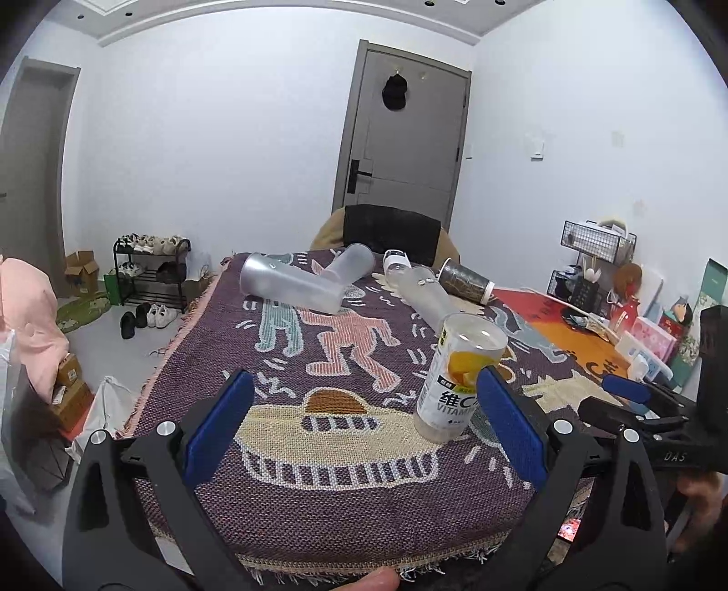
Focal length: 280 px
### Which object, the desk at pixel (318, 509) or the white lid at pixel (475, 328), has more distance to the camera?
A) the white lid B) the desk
A

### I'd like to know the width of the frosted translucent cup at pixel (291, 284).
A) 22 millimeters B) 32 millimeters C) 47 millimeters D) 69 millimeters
D

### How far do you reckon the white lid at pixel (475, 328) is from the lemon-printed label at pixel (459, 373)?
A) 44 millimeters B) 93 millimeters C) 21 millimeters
A

